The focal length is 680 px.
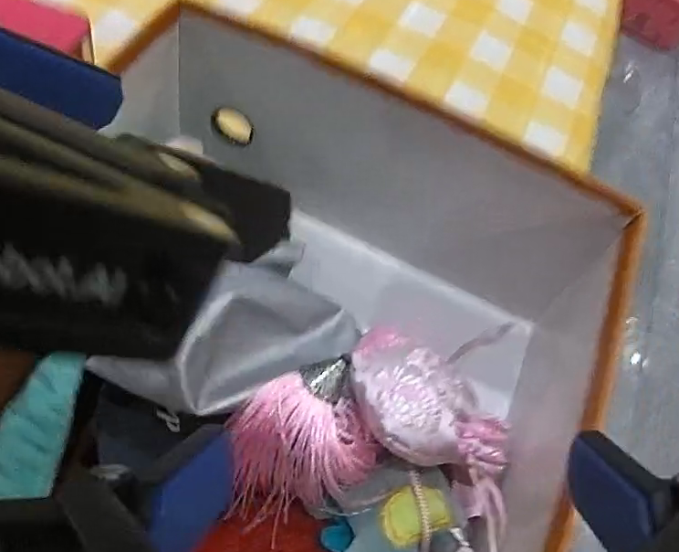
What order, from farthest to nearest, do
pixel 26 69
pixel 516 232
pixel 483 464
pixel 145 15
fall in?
1. pixel 145 15
2. pixel 516 232
3. pixel 483 464
4. pixel 26 69

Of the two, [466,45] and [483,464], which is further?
[466,45]

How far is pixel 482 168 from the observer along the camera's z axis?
26.4 cm

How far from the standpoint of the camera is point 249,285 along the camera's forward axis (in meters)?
0.251

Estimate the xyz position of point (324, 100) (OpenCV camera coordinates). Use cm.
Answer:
(-0.7, -7.1, 27.2)

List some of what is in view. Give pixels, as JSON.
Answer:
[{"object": "orange box", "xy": [559, 334]}]

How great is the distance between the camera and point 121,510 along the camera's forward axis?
0.088m

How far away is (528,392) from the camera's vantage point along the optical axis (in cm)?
29.2

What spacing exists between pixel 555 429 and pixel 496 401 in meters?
0.080

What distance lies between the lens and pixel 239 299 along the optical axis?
0.797ft

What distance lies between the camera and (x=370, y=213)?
32.2cm

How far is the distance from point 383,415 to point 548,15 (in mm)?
364

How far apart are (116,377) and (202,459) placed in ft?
0.380

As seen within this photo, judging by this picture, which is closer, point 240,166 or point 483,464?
point 483,464

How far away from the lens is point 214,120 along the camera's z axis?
12.33 inches

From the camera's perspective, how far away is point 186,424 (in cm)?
25.0

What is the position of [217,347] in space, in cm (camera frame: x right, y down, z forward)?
(-4.2, 2.5, 23.3)

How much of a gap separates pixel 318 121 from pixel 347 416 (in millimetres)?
124
